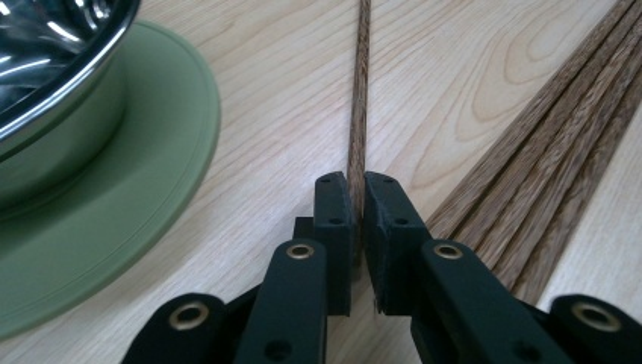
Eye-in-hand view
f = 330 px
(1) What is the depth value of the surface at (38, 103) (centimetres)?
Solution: 9.8 centimetres
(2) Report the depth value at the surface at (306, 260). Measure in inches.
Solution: 2.7 inches
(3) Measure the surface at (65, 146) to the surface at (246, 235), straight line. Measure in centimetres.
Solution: 7.8 centimetres
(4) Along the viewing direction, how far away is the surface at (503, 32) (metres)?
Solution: 0.213 metres
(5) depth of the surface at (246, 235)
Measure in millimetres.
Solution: 143 millimetres
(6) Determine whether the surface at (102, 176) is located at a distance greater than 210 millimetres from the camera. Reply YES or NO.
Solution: NO
